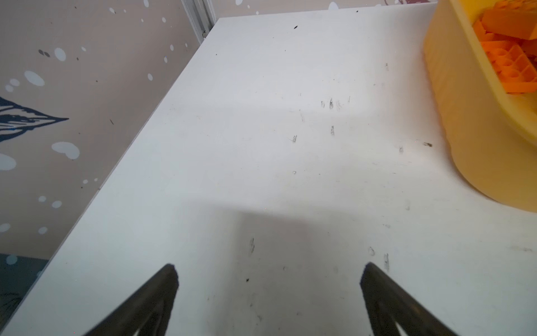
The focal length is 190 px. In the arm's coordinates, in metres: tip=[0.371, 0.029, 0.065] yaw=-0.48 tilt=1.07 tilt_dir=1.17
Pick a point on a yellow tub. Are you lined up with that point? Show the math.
Yellow tub: at (476, 139)
Spot straight below the gripper: (277, 282)
Gap right in the image ≈ 0.146 m
Gap up in the image ≈ 0.073 m
Image right, in the arm's axes = (cos(yaw), sin(yaw)) = (cos(-0.48), sin(-0.48)) = (0.887, -0.462)
Image up, in the arm's axes = (-sin(yaw), cos(yaw)) = (0.462, 0.887)
Move = gap right × image right + gap up × image up = 0.146 × (0.887, -0.462) + 0.073 × (0.462, 0.887) = (0.163, -0.003) m
New position = tip + move = (0.371, 0.029) + (0.163, -0.003) = (0.534, 0.026) m
Distance to move = √(0.163² + (-0.003)²) = 0.163 m
Lined up (within 0.02 m)? 0.163 ≥ 0.02, so no
